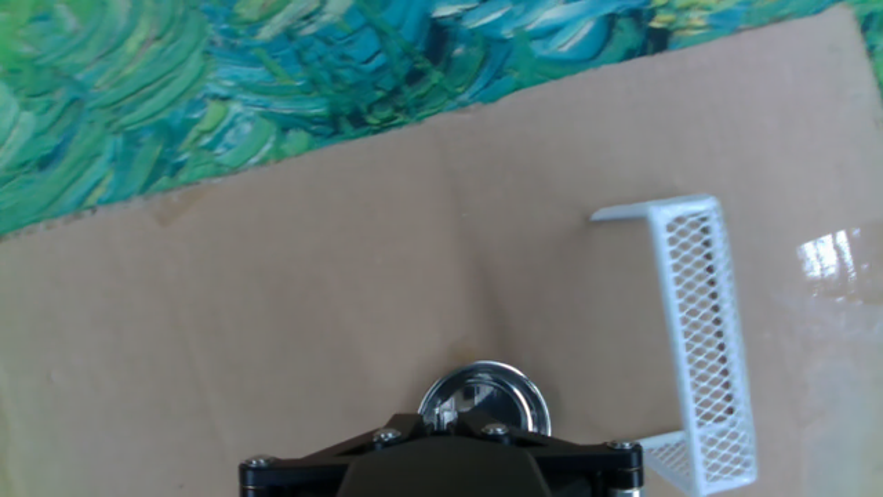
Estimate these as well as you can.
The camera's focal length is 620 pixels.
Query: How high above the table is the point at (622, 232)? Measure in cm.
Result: ~0.0 centimeters.
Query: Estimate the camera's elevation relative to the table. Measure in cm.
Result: ~27.1 centimeters.
